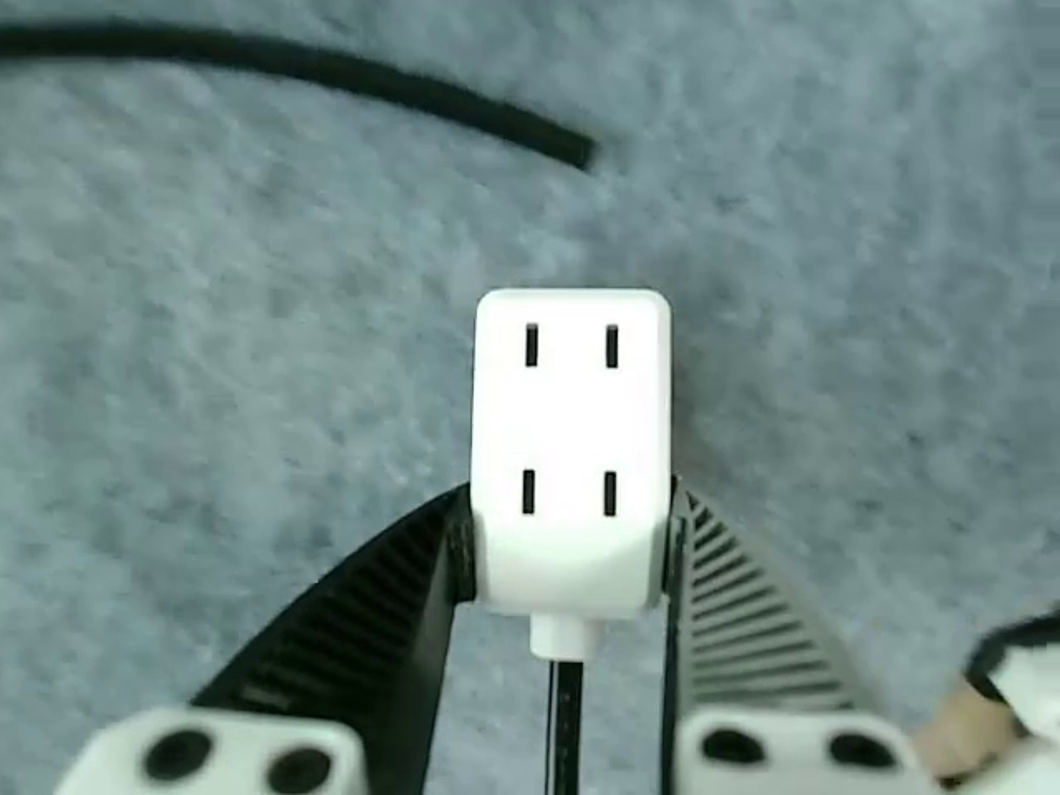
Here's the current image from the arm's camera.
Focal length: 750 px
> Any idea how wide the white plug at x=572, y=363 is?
Approx. 3.1 centimeters.
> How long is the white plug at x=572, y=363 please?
Approx. 6.0 centimeters.
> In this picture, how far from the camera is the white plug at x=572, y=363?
Approx. 11.8 centimeters.
